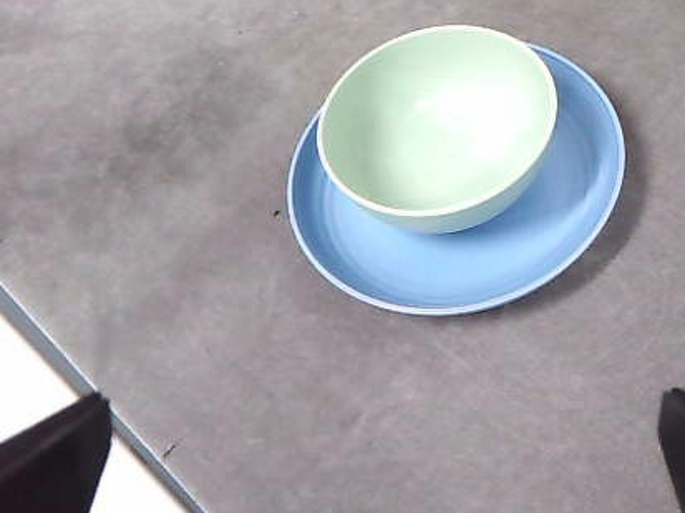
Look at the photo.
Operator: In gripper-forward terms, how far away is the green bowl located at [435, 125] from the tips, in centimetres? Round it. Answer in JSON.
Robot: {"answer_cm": 36}
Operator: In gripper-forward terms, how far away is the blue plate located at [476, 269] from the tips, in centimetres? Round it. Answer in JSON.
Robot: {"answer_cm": 28}
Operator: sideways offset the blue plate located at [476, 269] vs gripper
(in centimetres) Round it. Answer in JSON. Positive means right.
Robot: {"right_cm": 5}
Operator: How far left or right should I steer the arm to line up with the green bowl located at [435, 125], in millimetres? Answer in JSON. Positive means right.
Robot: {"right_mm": 32}
